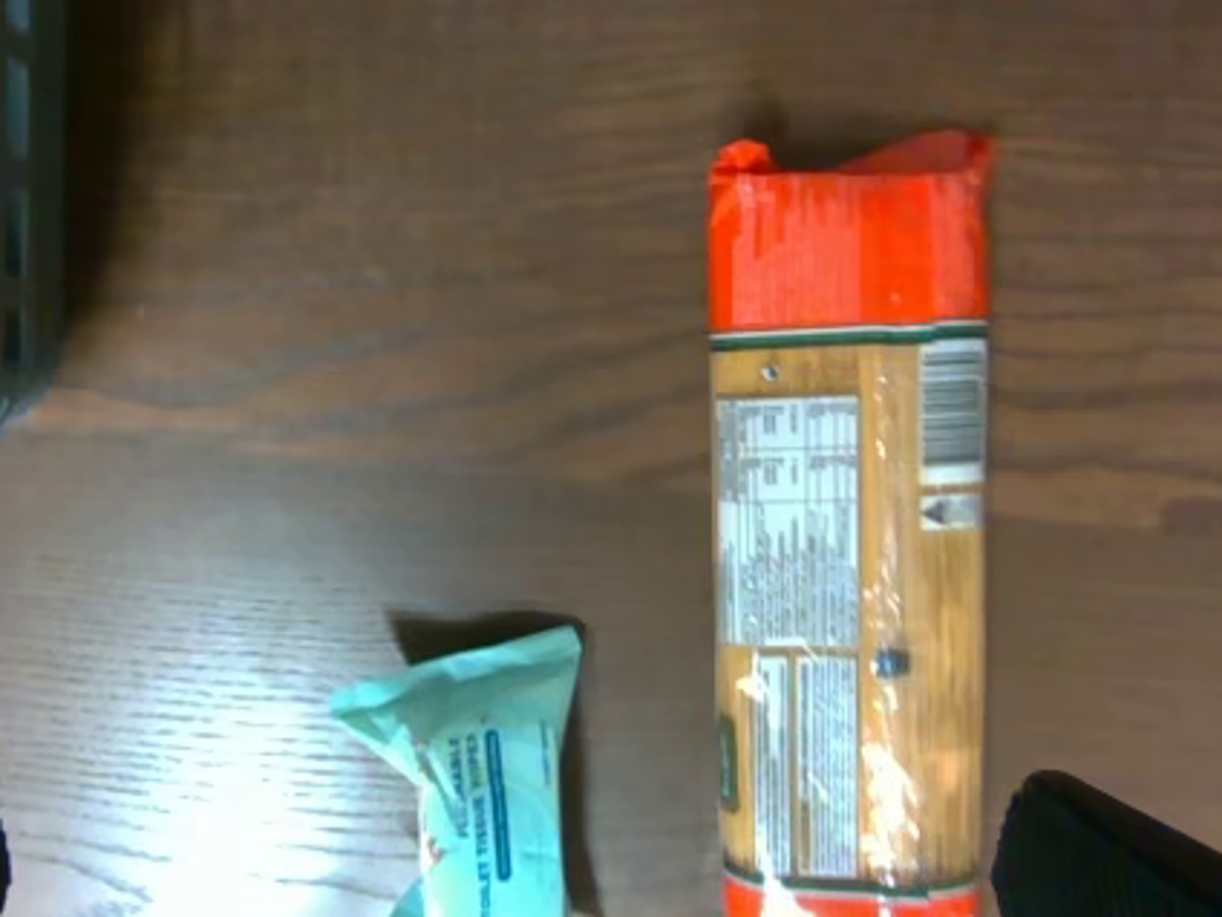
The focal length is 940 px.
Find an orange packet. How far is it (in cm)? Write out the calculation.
Position in the image: (854, 578)
Endpoints: (716, 585), (984, 585)
Size in pixels = 984 - 716 = 268 px
Actual size ≈ 8.3 cm
Distance = focal length × actual size / size in pixels = 940 × 8.3 / 268 = 29.1 cm
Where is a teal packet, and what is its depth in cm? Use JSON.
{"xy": [476, 837], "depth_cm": 30.2}
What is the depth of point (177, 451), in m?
0.34
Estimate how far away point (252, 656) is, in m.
0.35
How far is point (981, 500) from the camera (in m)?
0.29
